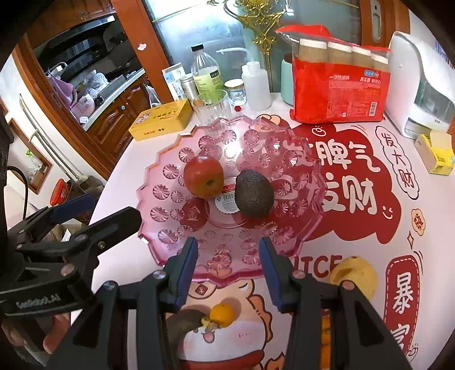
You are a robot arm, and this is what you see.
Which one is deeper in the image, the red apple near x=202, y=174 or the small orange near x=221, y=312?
The red apple is further.

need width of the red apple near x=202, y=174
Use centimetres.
Maybe 6.4 cm.

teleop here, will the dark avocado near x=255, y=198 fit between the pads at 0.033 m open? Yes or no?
no

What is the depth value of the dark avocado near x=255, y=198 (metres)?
The depth is 0.223 m.

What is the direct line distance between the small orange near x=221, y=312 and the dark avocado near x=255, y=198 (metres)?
Straight line: 0.152 m.

